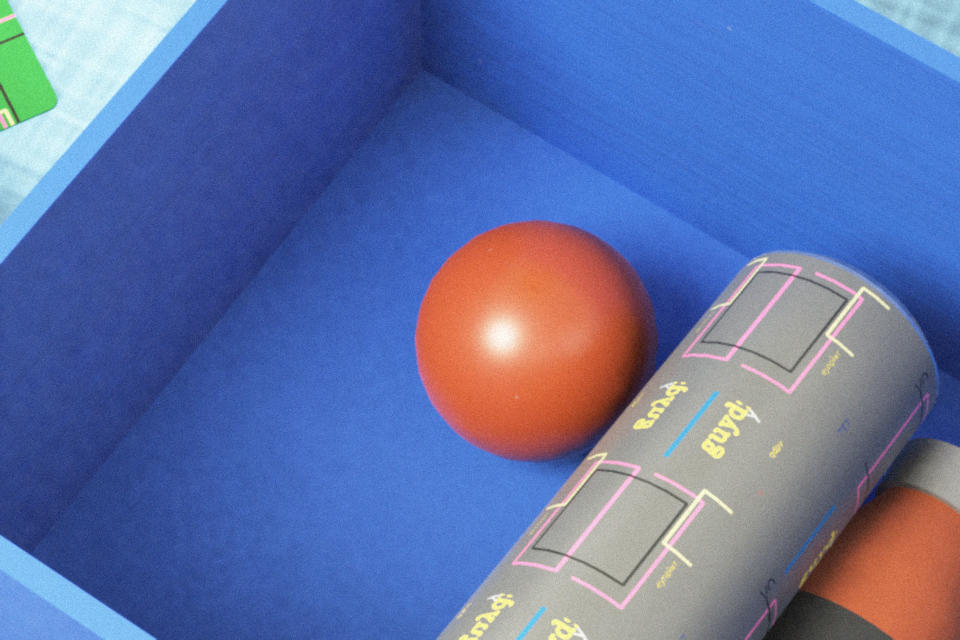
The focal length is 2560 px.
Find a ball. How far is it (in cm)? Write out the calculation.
Location: (535, 340)
Edge pixels: (456, 431), (609, 245)
Size in pixels = sqrt((609 - 456)**2 + (431 - 245)**2) = 241 px
Real size ~ 5.6 cm
Distance = focal length * real size / size in pixels = 2560 * 5.6 / 241 = 59.5 cm
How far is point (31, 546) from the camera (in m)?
0.603
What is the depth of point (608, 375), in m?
0.577
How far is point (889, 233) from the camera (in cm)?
59.1
